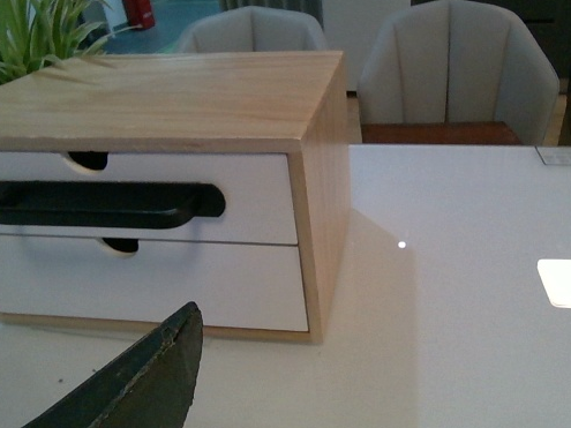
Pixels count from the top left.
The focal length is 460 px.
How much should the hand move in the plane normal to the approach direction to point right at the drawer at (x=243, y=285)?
Left 0.105 m, down 0.183 m
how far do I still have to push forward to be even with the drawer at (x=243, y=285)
Approximately 0.244 m
